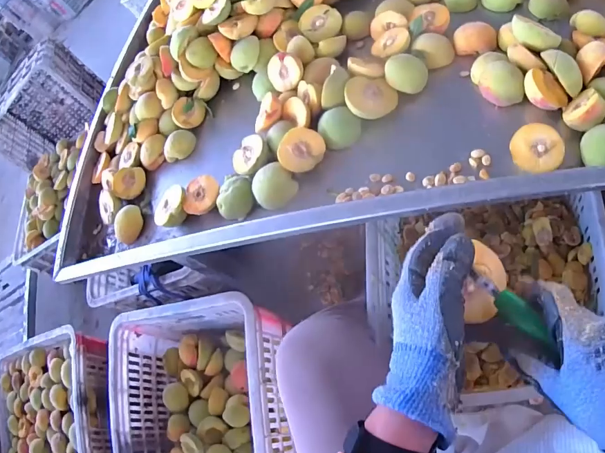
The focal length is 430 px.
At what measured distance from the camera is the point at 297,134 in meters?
0.556

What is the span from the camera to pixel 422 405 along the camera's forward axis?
9.58 inches

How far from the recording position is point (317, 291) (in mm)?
933

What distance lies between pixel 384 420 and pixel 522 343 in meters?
0.112

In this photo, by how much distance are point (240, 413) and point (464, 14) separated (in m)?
0.802

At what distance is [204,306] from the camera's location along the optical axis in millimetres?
691

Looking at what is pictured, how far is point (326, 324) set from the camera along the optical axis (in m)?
0.462

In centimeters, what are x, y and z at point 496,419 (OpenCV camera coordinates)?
(26.9, 28.0, 51.8)

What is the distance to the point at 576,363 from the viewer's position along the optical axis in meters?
0.213

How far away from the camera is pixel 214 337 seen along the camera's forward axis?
0.813 meters

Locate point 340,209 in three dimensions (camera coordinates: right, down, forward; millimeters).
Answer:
(42, -19, 479)

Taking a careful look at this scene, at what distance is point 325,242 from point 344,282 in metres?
0.103

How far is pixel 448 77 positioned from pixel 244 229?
338 millimetres

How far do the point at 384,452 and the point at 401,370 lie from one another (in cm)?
5.8

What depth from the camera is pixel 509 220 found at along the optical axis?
675 millimetres

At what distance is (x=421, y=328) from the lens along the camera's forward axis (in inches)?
10.31

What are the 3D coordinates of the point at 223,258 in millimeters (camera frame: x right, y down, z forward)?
(-202, 76, 1062)

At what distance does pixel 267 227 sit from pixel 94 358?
0.648 metres
